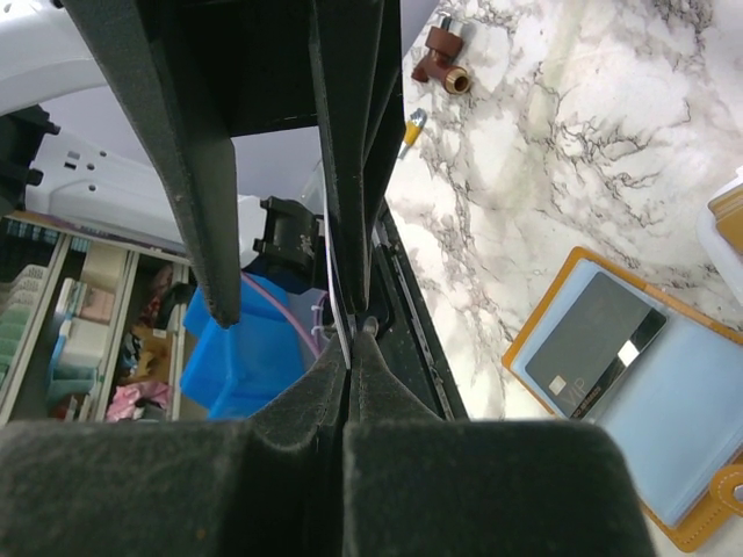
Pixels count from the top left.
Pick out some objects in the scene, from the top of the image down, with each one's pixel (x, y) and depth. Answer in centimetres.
- brown pipe valve: [444, 45], 49.4 cm
- white container: [103, 266], 248.1 cm
- white container: [33, 272], 225.1 cm
- white container: [28, 284], 219.9 cm
- white container: [23, 298], 213.9 cm
- black card: [607, 326], 27.9 cm
- white container: [84, 346], 211.4 cm
- blue plastic bin: [236, 371], 55.0 cm
- storage shelf: [23, 390], 190.8 cm
- pink cloth: [122, 406], 201.1 cm
- clear card holder: [675, 416], 23.4 cm

